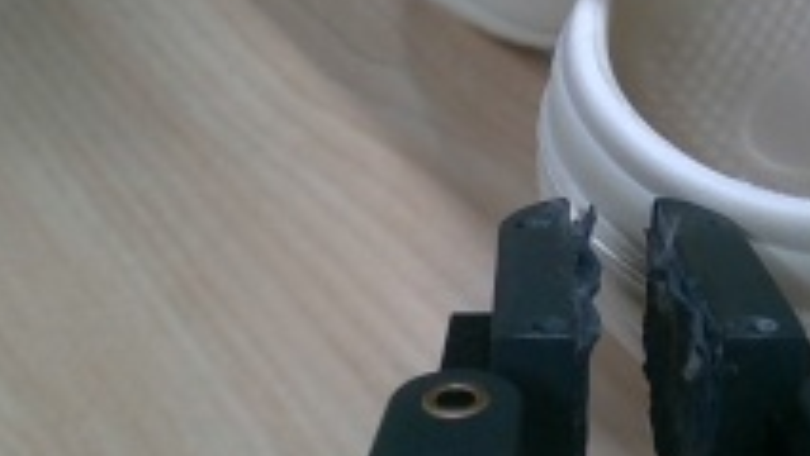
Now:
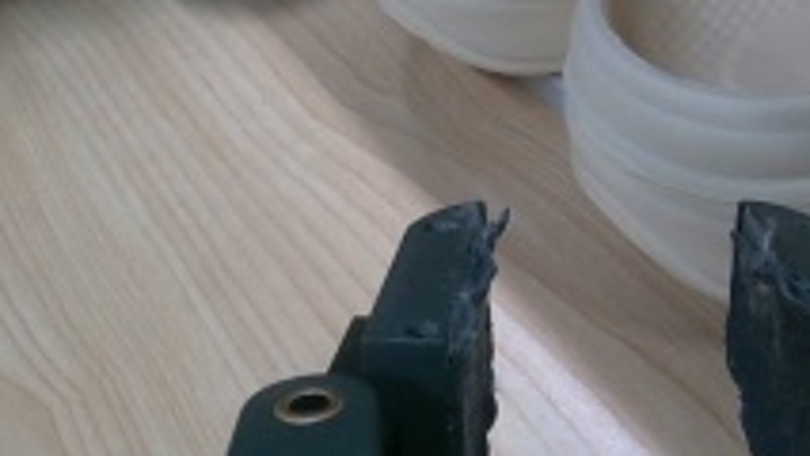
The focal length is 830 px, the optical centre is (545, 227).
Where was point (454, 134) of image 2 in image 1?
[470, 116]
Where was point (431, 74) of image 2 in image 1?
[434, 41]
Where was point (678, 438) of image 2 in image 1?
out of view
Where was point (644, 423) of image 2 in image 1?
out of view
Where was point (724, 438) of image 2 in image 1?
out of view
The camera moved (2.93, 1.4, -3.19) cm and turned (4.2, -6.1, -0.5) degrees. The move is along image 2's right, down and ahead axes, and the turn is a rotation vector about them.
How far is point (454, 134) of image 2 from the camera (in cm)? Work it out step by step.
Match in image 1: (470, 116)
Lens distortion: small
With the camera's turn undone = (470, 116) rotated by (-4.2, 6.1, 0.5) degrees = (560, 178)
Disparity in x = 560 - 454 = 106 px
Pixels from centre = 560 - 545 = 15 px
Depth = (focal length * move right - pixels from centre * move ahead) / disparity = (830 * 2.93 - 15 * (-3.19)) / 106 = (2431.9 - (-47.85)) / 106 = 2479.75 / 106 = 23.4 cm
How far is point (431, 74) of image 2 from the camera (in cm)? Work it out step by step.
Match in image 1: (434, 41)
Lens distortion: small
With the camera's turn undone = (434, 41) rotated by (-4.2, 6.1, 0.5) degrees = (525, 105)
Disparity in x = 525 - 431 = 94 px
Pixels from centre = 525 - 545 = -20 px
Depth = (focal length * move right - pixels from centre * move ahead) / disparity = (830 * 2.93 - (-20) * (-3.19)) / 94 = (2431.9 - 63.8) / 94 = 2368.1 / 94 = 25.2 cm
